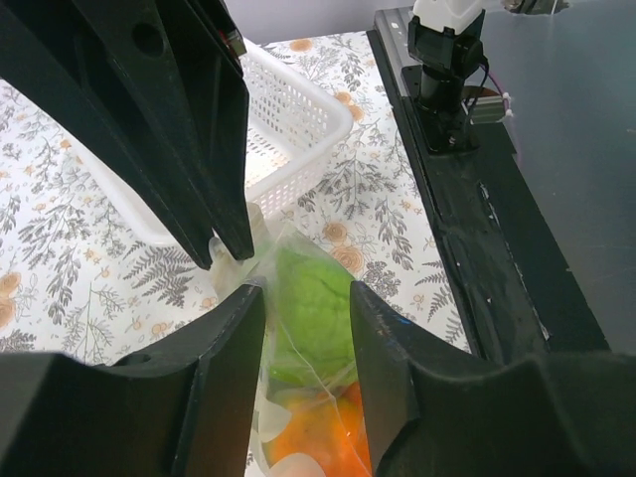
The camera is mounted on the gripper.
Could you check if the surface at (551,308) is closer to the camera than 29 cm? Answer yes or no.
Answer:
no
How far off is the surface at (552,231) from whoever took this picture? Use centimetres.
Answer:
45.2 cm
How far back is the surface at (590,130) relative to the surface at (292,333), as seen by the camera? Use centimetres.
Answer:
36.4 cm
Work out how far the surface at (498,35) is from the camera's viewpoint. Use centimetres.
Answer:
67.7 cm
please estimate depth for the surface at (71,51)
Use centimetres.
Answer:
11.4 cm
